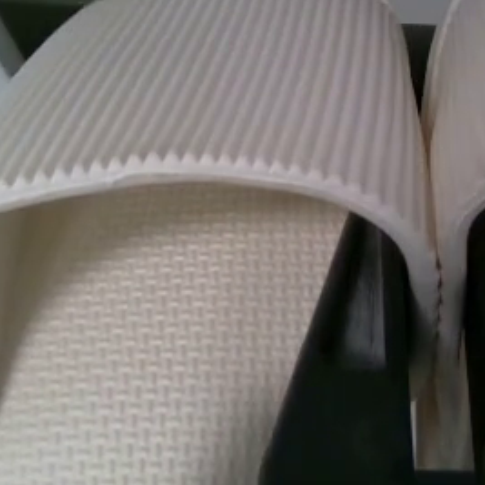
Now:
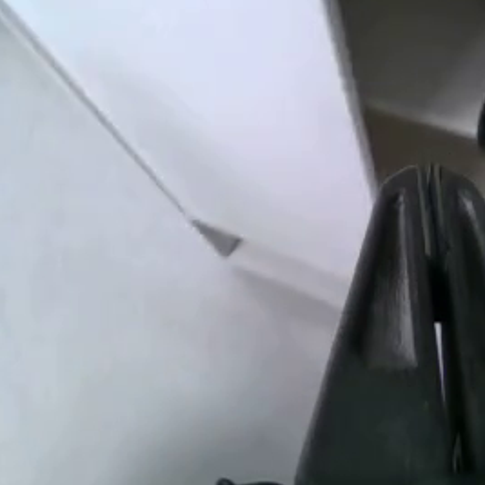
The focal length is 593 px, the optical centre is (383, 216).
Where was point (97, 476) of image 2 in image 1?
out of view
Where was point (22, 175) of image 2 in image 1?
out of view
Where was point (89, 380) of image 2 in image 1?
out of view
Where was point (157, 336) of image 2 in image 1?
out of view
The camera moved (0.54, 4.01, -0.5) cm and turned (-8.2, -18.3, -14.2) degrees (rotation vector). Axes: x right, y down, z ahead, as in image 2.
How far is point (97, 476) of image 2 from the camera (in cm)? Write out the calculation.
In image 1: out of view, so can't triangulate
Depth ~ 76.5 cm
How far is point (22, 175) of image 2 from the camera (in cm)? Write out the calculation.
In image 1: out of view, so can't triangulate
Depth ~ 99.5 cm
